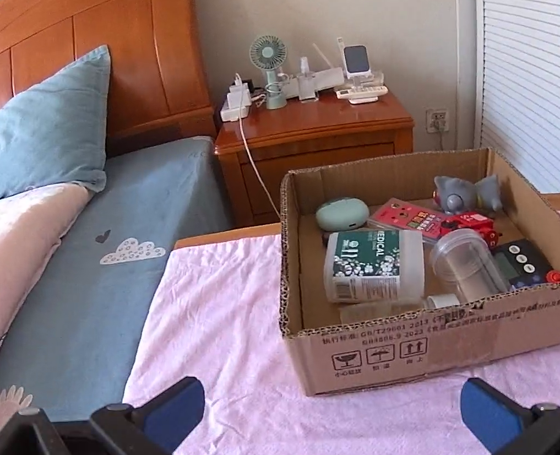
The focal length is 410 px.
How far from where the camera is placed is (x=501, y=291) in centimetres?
28.7

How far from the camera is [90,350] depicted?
516 mm

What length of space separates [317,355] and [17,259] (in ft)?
2.070

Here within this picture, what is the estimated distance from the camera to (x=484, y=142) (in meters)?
1.257

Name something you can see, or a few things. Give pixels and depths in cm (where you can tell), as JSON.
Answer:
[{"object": "clear plastic jar", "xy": [464, 264]}, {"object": "blue pillow", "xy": [23, 156], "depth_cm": 88.7}, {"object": "red toy block", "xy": [474, 223]}, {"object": "wooden nightstand", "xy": [315, 145], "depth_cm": 96.3}, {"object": "red knob", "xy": [556, 276]}, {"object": "red card pack", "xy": [406, 218], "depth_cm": 43.1}]

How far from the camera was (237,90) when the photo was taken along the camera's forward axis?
3.562 feet

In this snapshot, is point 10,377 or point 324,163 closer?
point 10,377

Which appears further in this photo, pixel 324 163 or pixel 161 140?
pixel 161 140

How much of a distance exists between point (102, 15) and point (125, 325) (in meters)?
0.935

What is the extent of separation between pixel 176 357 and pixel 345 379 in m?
0.168

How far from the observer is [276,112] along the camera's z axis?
109.3cm

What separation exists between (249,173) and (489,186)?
681 millimetres

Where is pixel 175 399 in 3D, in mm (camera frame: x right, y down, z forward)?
(-34, 52, 117)

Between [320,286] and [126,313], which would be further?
[126,313]

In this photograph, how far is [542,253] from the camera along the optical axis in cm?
34.5

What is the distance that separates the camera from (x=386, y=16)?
114.6cm

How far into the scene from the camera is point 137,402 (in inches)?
12.88

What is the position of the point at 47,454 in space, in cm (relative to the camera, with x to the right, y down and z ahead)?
(-5.0, 4.4, 6.5)
